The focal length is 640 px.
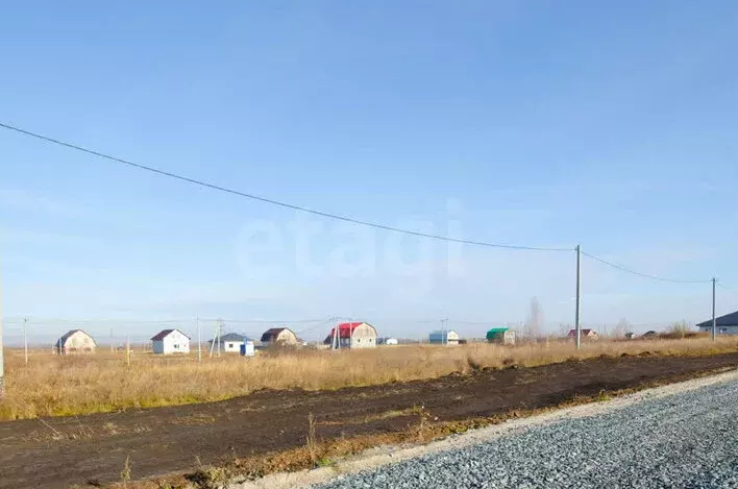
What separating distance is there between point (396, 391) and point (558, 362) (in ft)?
68.0

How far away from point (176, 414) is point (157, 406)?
6.99 ft

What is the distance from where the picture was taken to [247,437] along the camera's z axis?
13.2m

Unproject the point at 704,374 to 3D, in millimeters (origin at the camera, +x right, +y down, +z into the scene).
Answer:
(16098, 6335, 31220)

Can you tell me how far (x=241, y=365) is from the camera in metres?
25.8

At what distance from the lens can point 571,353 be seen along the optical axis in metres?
44.1

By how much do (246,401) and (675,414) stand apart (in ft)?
38.6

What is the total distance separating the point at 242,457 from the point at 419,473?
3.44 m

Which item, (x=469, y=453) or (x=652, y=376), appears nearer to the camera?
(x=469, y=453)

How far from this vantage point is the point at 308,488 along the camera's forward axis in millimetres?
8783

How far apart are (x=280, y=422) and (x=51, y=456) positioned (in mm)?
5501

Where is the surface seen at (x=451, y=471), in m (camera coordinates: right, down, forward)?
(1.22, 3.39, 9.50)

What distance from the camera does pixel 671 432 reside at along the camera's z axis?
1308 cm

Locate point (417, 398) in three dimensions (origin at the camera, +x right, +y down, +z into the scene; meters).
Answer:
(1.56, 5.06, 20.82)

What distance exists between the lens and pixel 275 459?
35.0 ft

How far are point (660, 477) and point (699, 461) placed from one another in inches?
59.7

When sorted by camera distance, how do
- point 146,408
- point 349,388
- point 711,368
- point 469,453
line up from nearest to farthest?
point 469,453 → point 146,408 → point 349,388 → point 711,368

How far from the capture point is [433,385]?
25911 millimetres

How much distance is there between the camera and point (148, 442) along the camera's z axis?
1245 centimetres

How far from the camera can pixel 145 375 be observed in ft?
68.8

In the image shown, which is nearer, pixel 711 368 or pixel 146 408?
pixel 146 408

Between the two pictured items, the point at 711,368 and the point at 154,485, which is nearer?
the point at 154,485

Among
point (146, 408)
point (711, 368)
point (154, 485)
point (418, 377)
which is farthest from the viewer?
point (711, 368)
